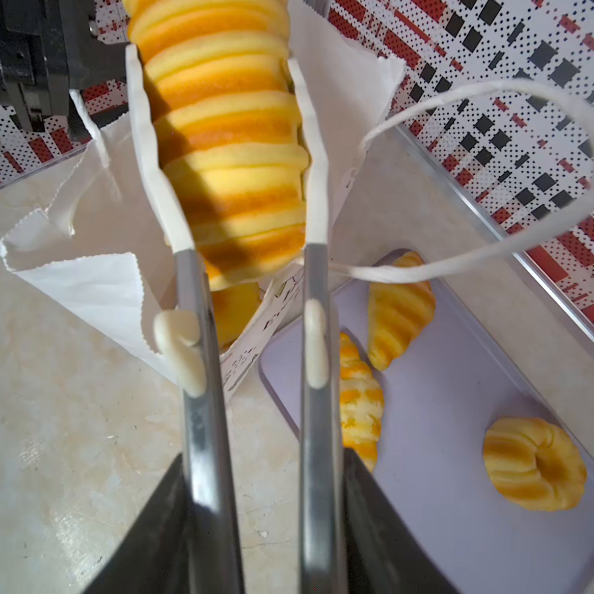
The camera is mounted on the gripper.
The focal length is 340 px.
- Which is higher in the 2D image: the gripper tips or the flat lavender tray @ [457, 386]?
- the flat lavender tray @ [457, 386]
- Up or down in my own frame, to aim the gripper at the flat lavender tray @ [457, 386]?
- down
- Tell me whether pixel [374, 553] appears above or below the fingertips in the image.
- below
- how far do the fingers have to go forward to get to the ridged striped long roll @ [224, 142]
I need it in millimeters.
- 51 mm
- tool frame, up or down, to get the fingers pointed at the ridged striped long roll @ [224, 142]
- up
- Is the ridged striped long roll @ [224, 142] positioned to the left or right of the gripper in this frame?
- left
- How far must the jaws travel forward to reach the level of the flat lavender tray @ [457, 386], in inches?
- 10.3 in
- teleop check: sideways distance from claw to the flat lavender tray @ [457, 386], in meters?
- 0.236 m right
